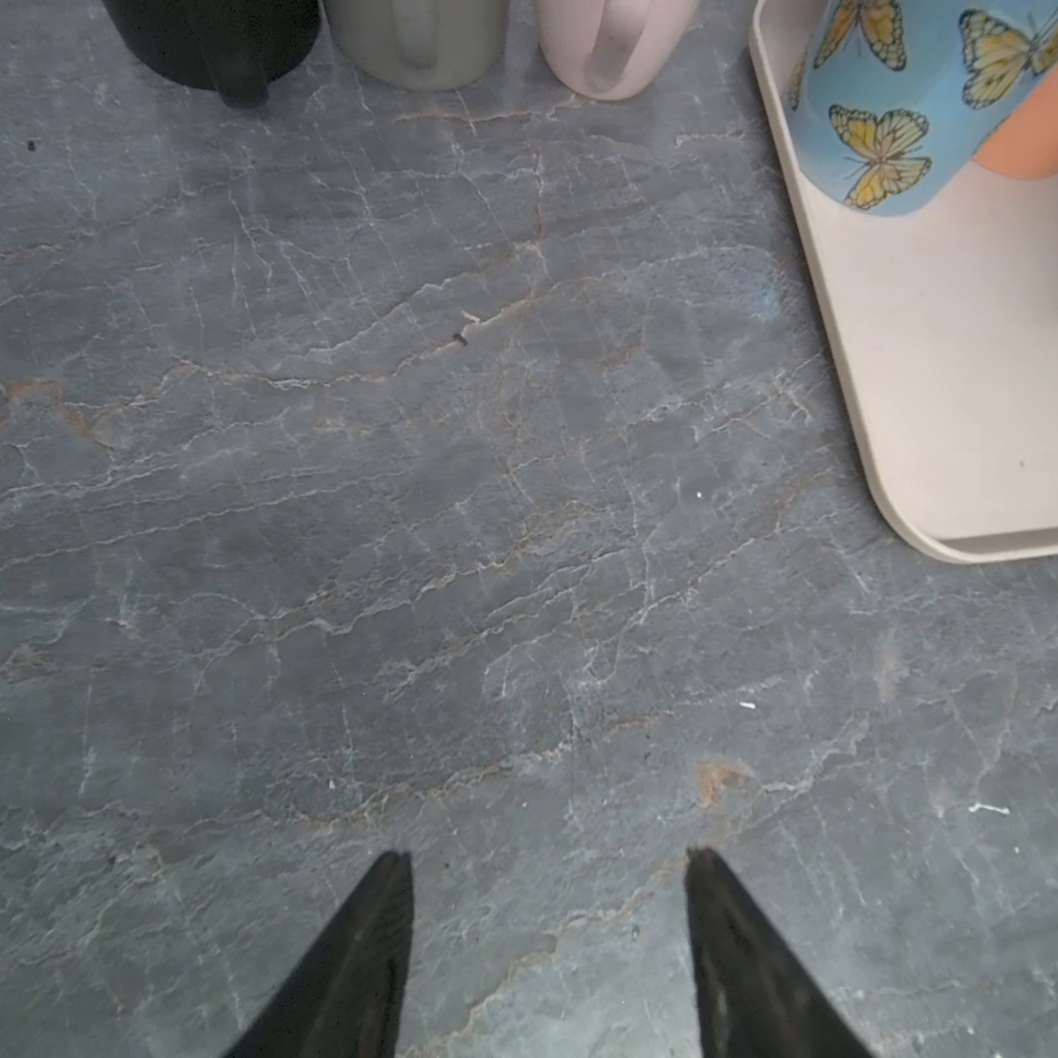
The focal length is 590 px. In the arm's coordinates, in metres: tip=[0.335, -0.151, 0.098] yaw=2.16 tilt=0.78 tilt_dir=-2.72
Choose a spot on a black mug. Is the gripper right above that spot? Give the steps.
Black mug: pixel (225, 46)
Spot straight below the gripper: (498, 811)
Gap right in the image ≈ -0.092 m
Gap up in the image ≈ 0.213 m
Image right, in the arm's axes = (cos(yaw), sin(yaw)) = (cos(2.16), sin(2.16)) = (-0.556, 0.831)
Image up, in the arm's axes = (-sin(yaw), cos(yaw)) = (-0.831, -0.556)
Move = gap right × image right + gap up × image up = -0.092 × (-0.556, 0.831) + 0.213 × (-0.831, -0.556) = (-0.126, -0.195) m
Goal = tip + move = (0.335, -0.151) + (-0.126, -0.195) = (0.209, -0.346) m
Length of the move = √((-0.126)² + (-0.195)²) = 0.232 m
Lined up (within 0.02 m)? 0.232 ≥ 0.02, so no
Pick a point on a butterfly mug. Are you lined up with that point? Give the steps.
Butterfly mug: pixel (912, 75)
Spot straight below the gripper: (498, 811)
Gap right in the image ≈ 0.141 m
Gap up in the image ≈ 0.233 m
Image right, in the arm's axes = (cos(yaw), sin(yaw)) = (cos(2.16), sin(2.16)) = (-0.556, 0.831)
Image up, in the arm's axes = (-sin(yaw), cos(yaw)) = (-0.831, -0.556)
Move = gap right × image right + gap up × image up = 0.141 × (-0.556, 0.831) + 0.233 × (-0.831, -0.556) = (-0.272, -0.012) m
Goal = tip + move = (0.335, -0.151) + (-0.272, -0.012) = (0.063, -0.163) m
Length of the move = √((-0.272)² + (-0.012)²) = 0.272 m
Lined up (within 0.02 m)? 0.272 ≥ 0.02, so no
